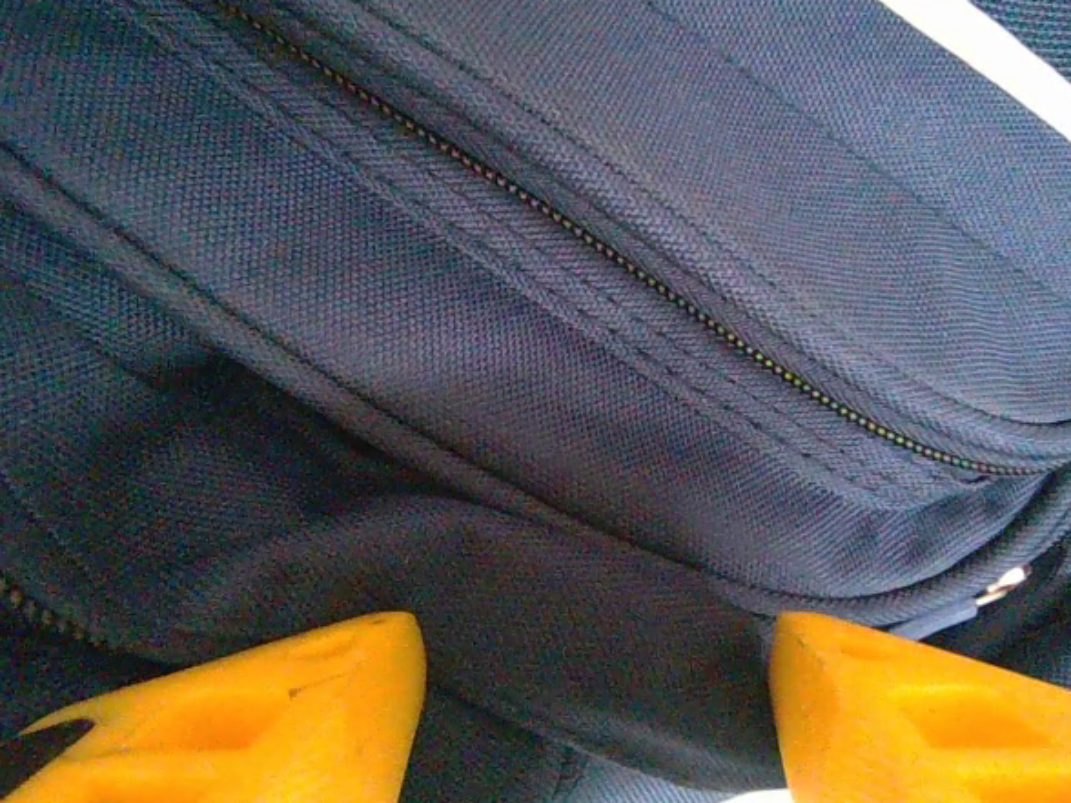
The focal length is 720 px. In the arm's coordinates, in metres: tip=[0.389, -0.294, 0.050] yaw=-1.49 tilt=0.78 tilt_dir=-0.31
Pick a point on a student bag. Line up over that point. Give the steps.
Student bag: at (601, 492)
Going straight down, the gripper lands at: (576, 643)
Error right in the image ≈ 0.003 m
Error up in the image ≈ 0.021 m
Image right, in the arm's axes = (cos(yaw), sin(yaw)) = (cos(-1.49), sin(-1.49)) = (0.081, -0.997)
Image up, in the arm's axes = (-sin(yaw), cos(yaw)) = (0.997, 0.081)
Move = error right × image right + error up × image up = 0.003 × (0.081, -0.997) + 0.021 × (0.997, 0.081) = (0.021, -0.001) m
Target = tip + move = (0.389, -0.294) + (0.021, -0.001) = (0.410, -0.295) m
Length of the move = √(0.021² + (-0.001)²) = 0.021 m
Lined up before moving (within 0.02 m)? 0.021 ≥ 0.02, so no
